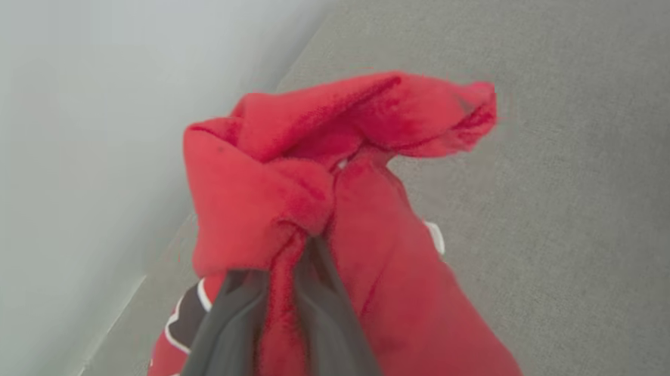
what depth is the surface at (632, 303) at About 313 mm.
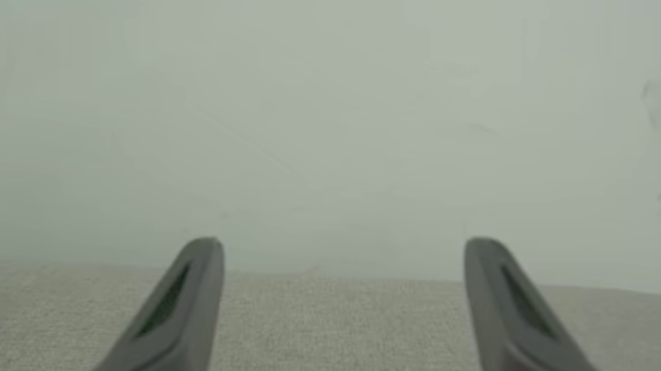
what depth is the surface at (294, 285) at About 410 mm.
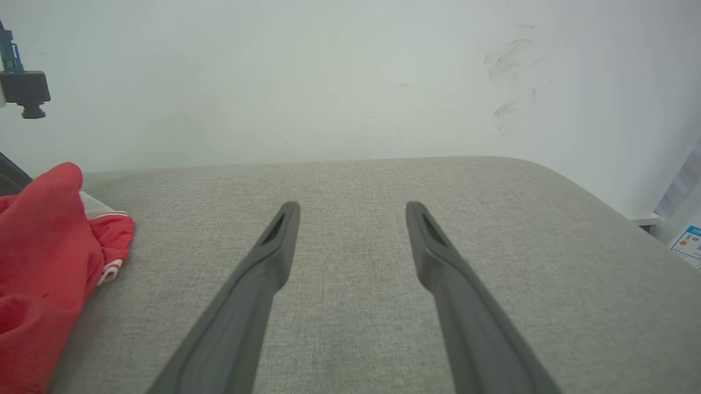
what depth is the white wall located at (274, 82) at About 484 mm.
